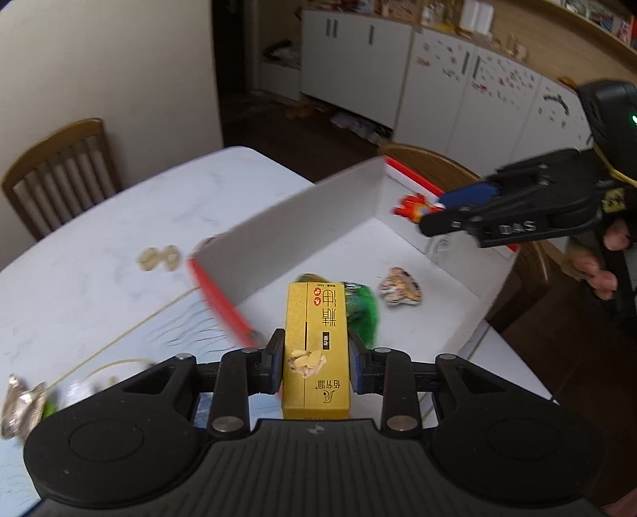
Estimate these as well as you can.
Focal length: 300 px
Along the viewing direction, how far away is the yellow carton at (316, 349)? 5.2 inches.
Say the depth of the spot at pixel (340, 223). 15.5 inches.
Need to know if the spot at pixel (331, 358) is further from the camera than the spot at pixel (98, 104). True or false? False.
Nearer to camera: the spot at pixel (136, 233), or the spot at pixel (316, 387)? The spot at pixel (316, 387).
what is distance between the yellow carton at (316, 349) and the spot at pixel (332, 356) 0.3 inches.
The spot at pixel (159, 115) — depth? 38.8 inches.
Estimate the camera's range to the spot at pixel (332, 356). 5.1 inches.
